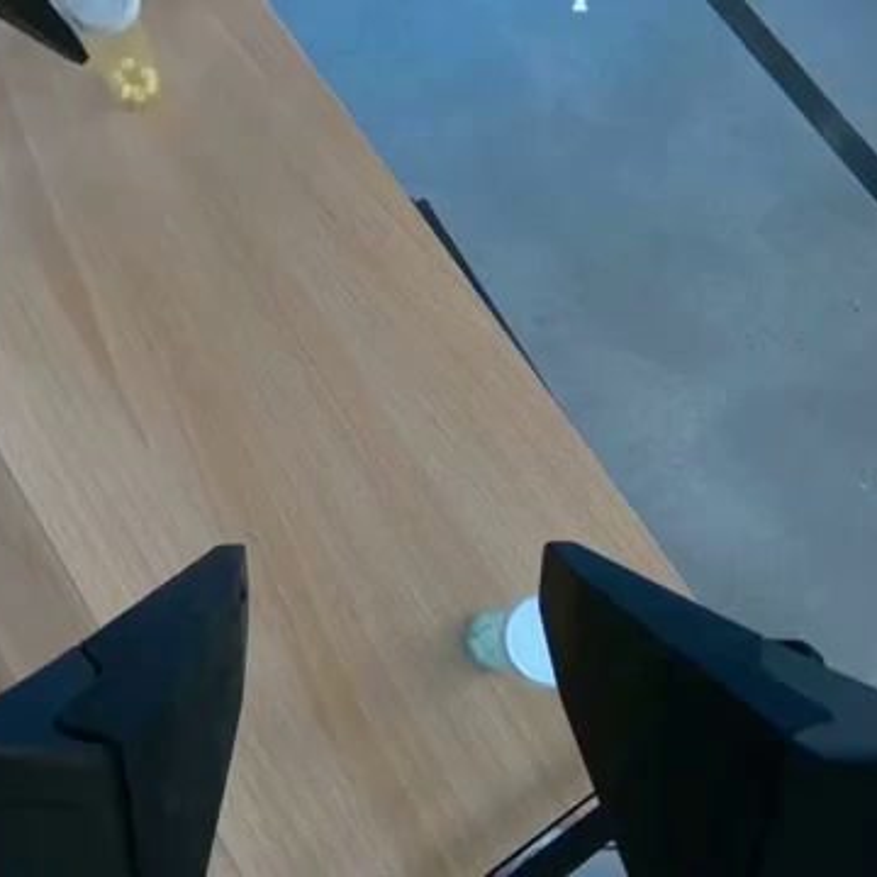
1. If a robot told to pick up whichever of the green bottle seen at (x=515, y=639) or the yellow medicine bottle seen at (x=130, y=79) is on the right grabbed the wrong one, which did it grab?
the yellow medicine bottle
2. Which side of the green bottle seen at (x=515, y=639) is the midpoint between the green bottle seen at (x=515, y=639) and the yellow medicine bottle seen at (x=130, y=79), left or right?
left
